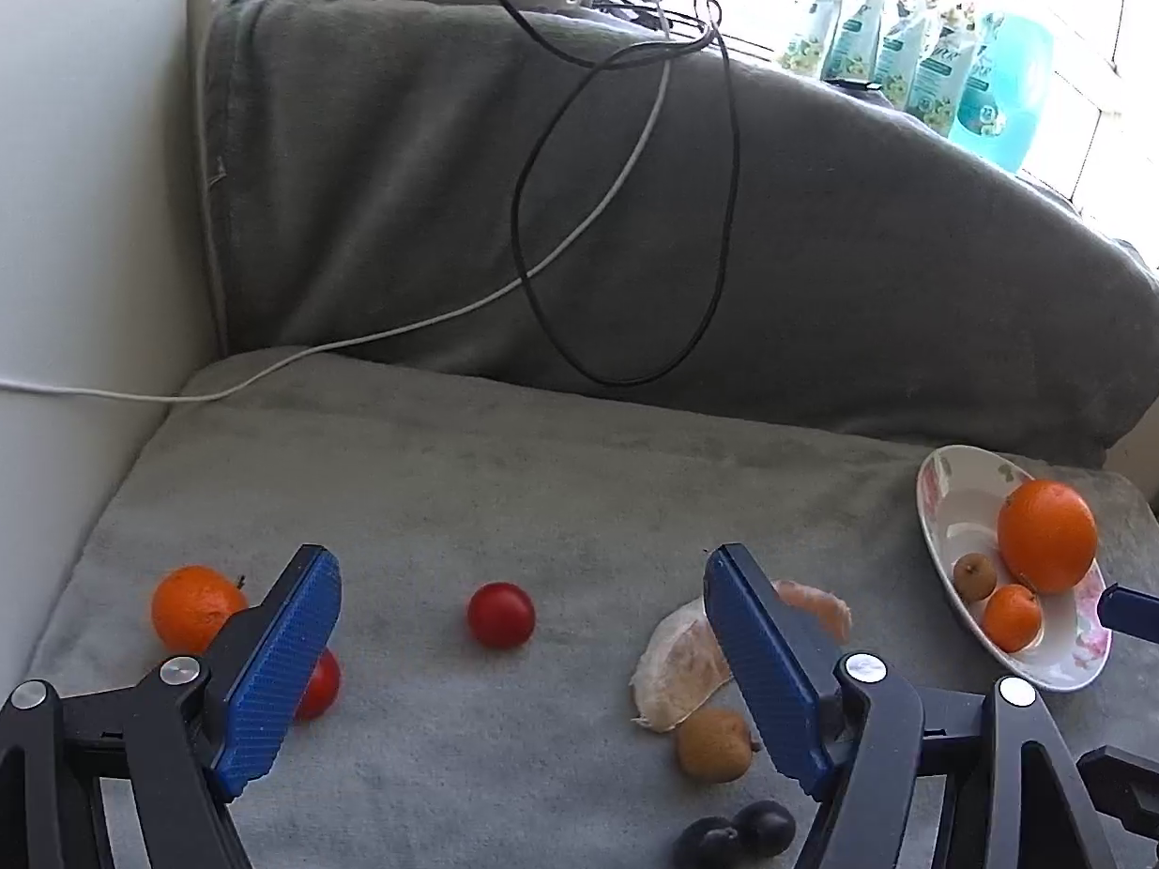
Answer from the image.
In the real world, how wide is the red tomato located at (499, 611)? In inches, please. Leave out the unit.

1.0

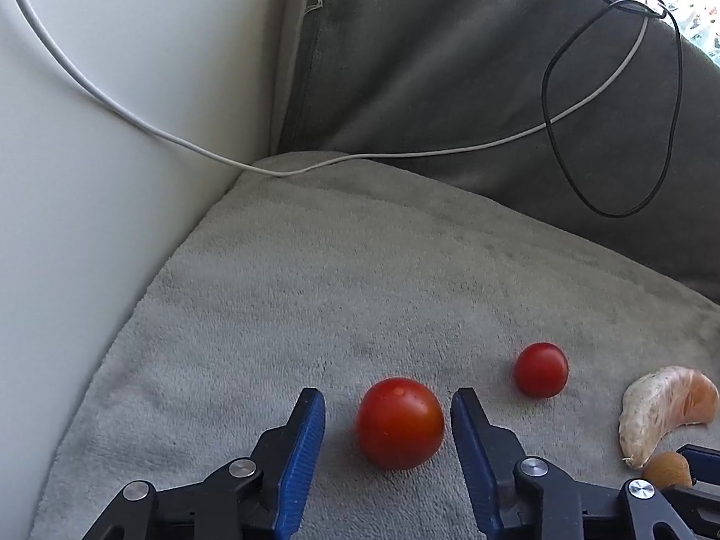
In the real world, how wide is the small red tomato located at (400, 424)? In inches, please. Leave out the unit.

1.1

